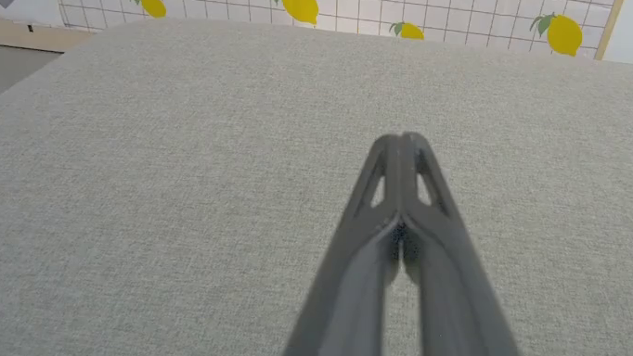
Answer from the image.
**Guess how far point (174, 287) is from the lens. Report lengths in centimetres. Leave out the unit.**
24.2

**Estimate the camera's range to point (602, 336). Report lengths in centimetres. Leave out the unit.**
20.7

**Where along the depth axis is point (246, 203), counting from the camera? Report lengths in centimetres. Leave out the unit.**
27.7

**Please tell me the depth of point (299, 125) as seen from the camera. Report lengths in centimetres. Leave out the unit.**
33.1

**Need depth of point (227, 65) from the camera. Report lengths in centimetres. Leave out the unit.**
40.9

**nearer the camera? point (82, 336) or point (308, 196)**
point (82, 336)

